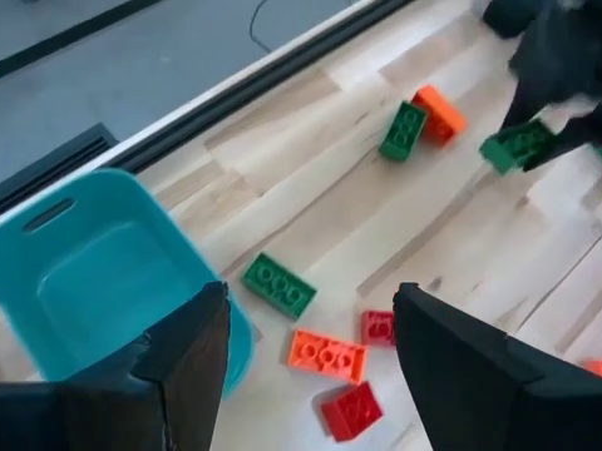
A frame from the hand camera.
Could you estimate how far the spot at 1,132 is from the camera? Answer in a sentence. From where the picture was taken, the spot at 1,132 is about 129.0 cm away.
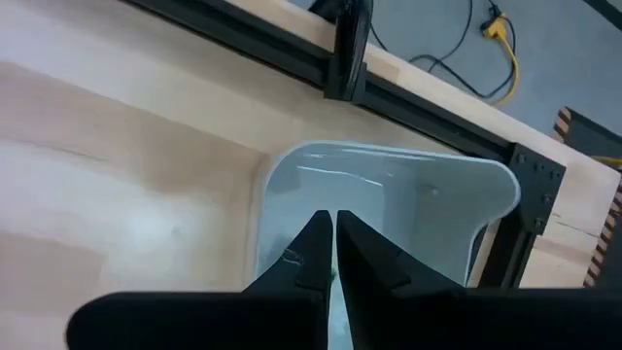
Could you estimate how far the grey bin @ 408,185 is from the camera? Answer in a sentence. From where the picture was taken, the grey bin @ 408,185 is about 22.9 cm away.
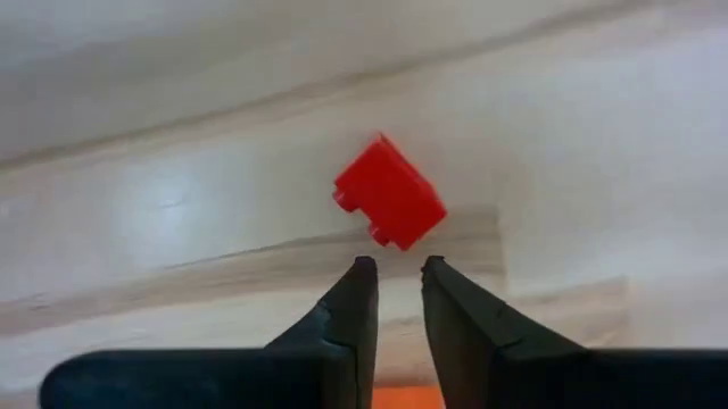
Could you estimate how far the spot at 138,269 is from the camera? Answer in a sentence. From where the picture was taken, the spot at 138,269 is about 15.4 cm away.
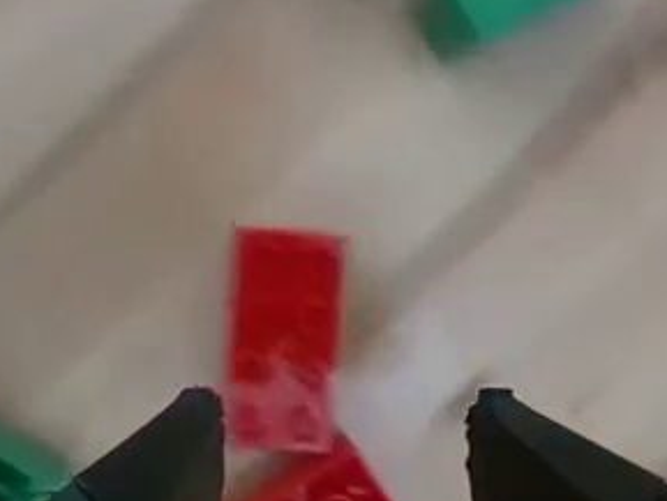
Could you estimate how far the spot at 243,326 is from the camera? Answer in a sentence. From where the picture was taken, the spot at 243,326 is about 21.2 cm away.
